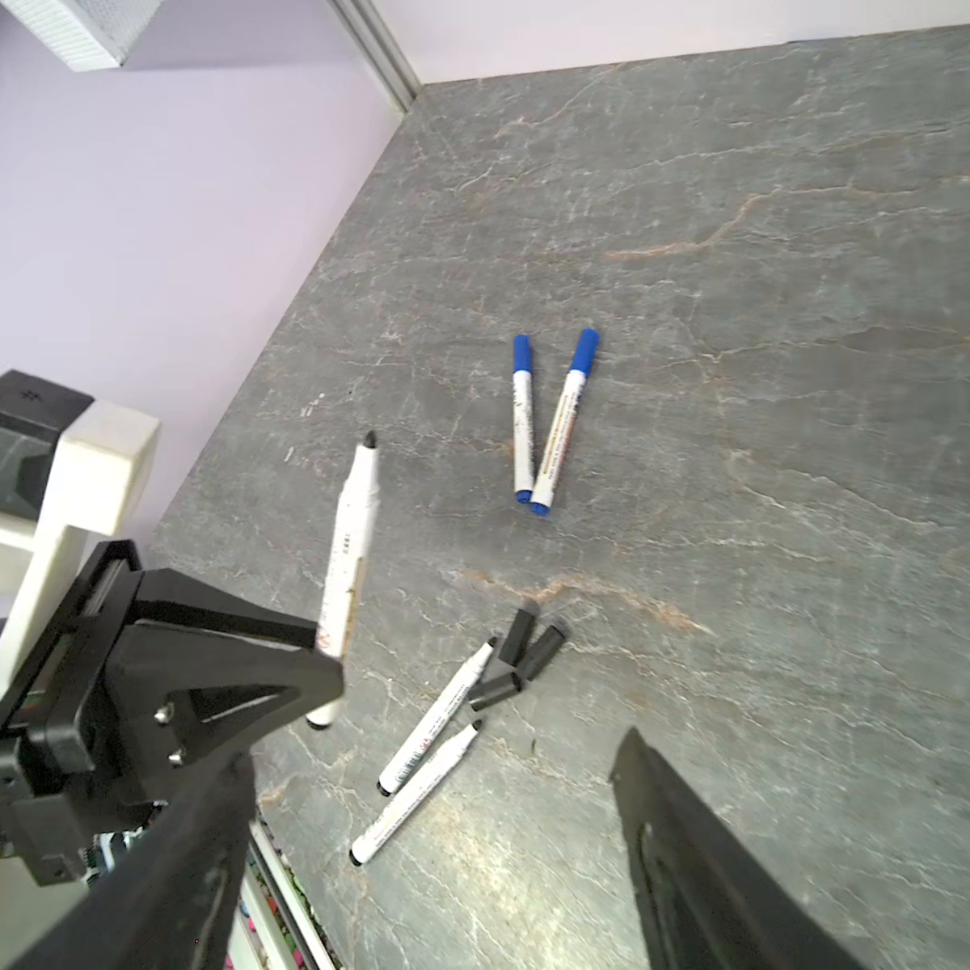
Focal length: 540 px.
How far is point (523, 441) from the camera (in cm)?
41.0
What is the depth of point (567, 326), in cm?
44.1
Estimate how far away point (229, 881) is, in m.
0.084
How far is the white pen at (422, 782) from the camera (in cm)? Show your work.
Actual size ≈ 12.8 cm
Edge pixels: (351, 860), (481, 720)
Size in the image = sqrt((481 - 351)^2 + (860 - 720)^2) = 191 px
Distance from the camera = focal length * actual size / size in the image = 540 * 12.8 / 191 = 36.2 cm
